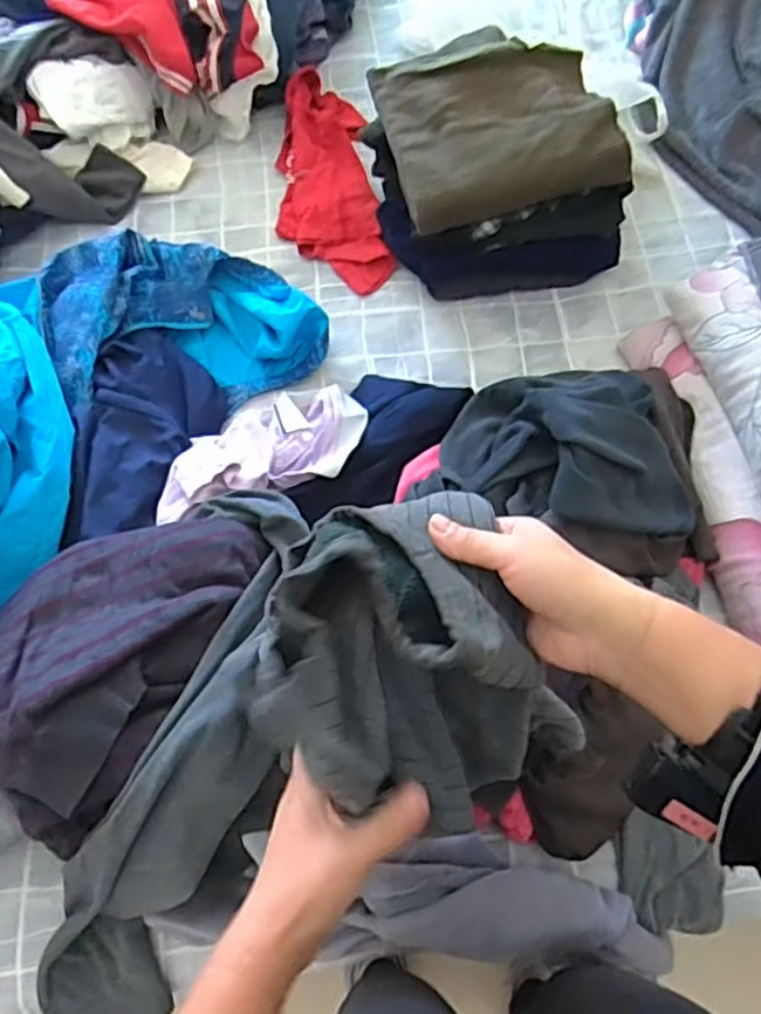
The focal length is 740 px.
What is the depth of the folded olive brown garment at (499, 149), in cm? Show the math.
Endpoints: (392, 159), (611, 100)
Real size ≈ 32.0 cm
Apparent size = √((611 − 392)² + (159 − 100)²) = 227 px
Depth = focal length × real size ÷ apparent size = 740 × 32.0 ÷ 227 = 104.3 cm
